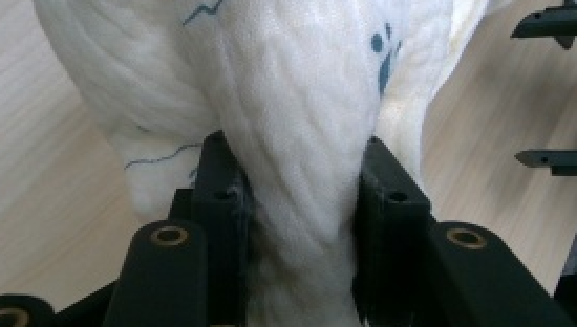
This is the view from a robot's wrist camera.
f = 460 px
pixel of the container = Can't see any container.
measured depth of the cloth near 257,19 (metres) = 0.075
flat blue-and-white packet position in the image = No flat blue-and-white packet in this image.
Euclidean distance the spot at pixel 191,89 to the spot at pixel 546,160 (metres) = 0.251
